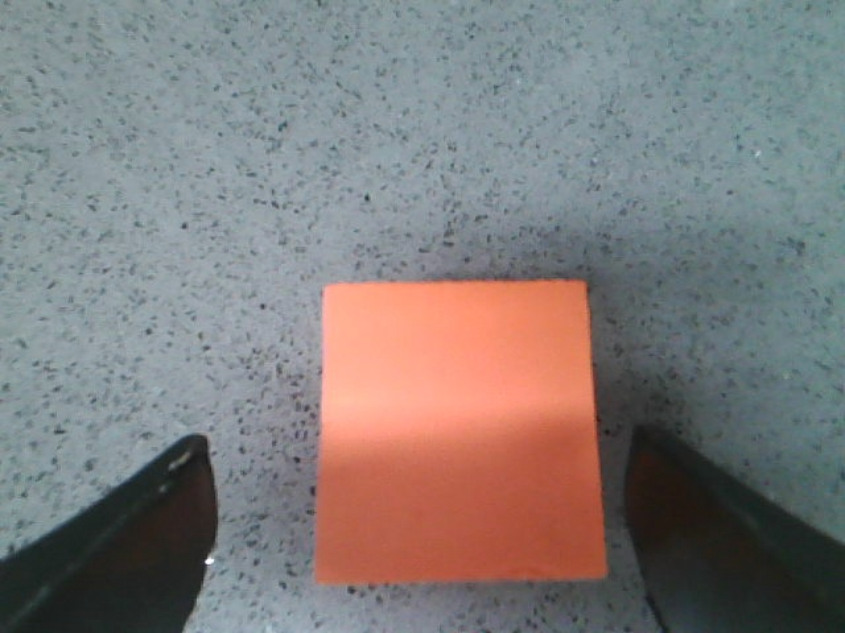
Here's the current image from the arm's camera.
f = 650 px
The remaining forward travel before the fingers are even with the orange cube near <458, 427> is 22 mm.
